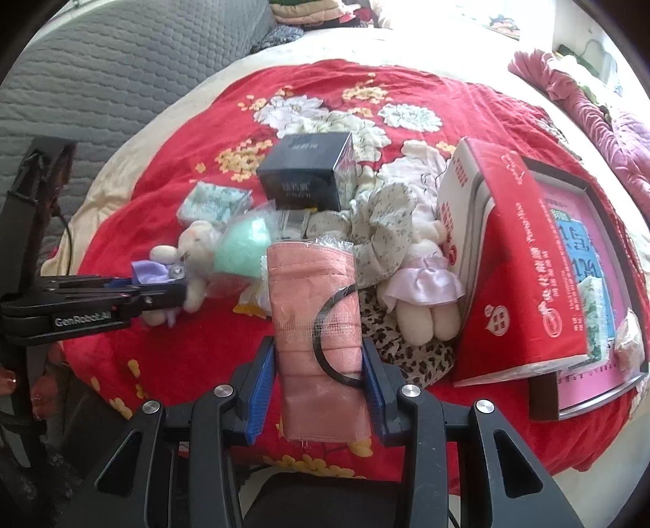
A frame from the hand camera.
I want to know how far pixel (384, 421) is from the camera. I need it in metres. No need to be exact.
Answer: 0.07
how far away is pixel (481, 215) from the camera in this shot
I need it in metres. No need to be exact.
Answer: 0.13
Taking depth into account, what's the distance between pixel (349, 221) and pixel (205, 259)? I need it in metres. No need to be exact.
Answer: 0.12
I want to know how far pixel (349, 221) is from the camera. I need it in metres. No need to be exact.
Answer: 0.20
